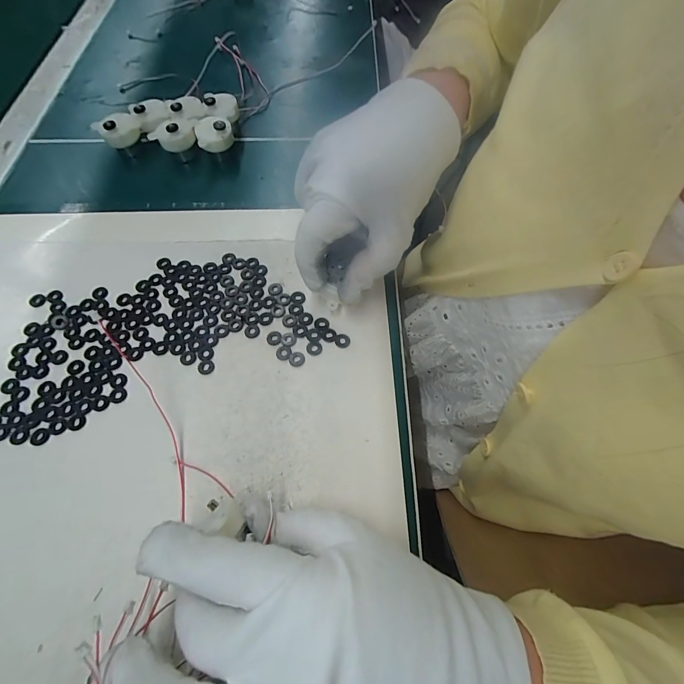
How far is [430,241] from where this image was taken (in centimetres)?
27.3

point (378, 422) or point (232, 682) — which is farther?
point (378, 422)

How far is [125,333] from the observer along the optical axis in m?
0.250

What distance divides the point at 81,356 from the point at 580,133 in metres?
0.315

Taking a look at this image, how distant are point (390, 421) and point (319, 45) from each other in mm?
450

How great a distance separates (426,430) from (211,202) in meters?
0.286

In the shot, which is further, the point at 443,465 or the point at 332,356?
the point at 443,465

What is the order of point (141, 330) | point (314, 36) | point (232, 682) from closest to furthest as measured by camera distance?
point (232, 682) < point (141, 330) < point (314, 36)

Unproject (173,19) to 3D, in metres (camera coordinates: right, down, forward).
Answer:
(-0.212, -0.404, 0.442)

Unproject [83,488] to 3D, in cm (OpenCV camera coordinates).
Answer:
(-15.1, 8.6, 20.6)

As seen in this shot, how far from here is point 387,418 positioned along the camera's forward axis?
225 millimetres

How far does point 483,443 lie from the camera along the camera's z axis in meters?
0.253

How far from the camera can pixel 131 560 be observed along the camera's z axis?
0.188 meters

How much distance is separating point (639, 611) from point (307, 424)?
222 millimetres

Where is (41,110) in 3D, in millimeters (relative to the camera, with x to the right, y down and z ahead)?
(-308, -238, 362)

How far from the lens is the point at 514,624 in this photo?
155 mm

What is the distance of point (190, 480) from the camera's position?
0.679 feet

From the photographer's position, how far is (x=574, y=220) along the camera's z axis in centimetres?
16.3

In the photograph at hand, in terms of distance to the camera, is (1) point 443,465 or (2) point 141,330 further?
(1) point 443,465

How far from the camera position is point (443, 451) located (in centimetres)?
31.2

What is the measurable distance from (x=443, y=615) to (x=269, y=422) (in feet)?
0.434

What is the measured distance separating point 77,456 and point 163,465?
0.053 metres

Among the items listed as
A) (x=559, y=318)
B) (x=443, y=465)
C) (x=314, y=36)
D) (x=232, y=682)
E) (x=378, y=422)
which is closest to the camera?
(x=232, y=682)
